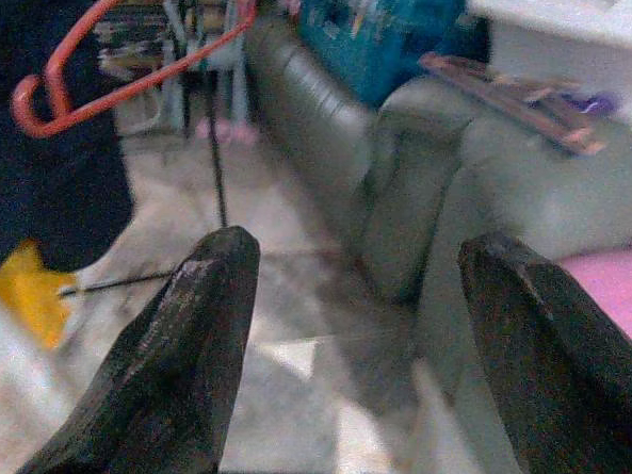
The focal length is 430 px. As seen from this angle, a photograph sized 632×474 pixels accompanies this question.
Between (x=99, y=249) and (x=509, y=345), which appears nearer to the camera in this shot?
(x=509, y=345)

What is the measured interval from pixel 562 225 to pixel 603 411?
1.936ft

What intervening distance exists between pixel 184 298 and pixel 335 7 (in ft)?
3.588

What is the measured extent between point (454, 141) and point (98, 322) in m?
0.843

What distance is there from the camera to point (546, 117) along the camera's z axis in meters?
0.618

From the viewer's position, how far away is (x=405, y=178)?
0.863 metres

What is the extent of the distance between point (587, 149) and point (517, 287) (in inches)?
22.95

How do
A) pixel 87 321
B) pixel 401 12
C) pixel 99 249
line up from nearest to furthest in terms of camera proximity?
pixel 99 249, pixel 401 12, pixel 87 321

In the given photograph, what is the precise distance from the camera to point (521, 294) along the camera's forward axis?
0.074 metres

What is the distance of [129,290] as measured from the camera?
1.050 m

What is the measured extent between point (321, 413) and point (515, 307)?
86.1cm

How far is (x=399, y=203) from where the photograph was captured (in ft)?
2.952

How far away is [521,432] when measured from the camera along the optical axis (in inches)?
2.90

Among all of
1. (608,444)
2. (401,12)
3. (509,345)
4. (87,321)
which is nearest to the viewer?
(608,444)

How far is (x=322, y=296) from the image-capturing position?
3.585 feet

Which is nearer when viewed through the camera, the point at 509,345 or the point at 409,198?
the point at 509,345

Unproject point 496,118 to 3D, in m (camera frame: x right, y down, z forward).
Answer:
(0.271, -0.178, 0.643)

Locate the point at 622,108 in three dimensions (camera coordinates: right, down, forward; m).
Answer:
(0.489, -0.206, 0.679)

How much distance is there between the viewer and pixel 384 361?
965mm

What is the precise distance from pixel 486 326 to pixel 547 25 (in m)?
0.769

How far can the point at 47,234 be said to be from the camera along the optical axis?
501 mm

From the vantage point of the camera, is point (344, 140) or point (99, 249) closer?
point (99, 249)

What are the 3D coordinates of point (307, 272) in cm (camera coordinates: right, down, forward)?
(-2.2, 9.4, 115.4)
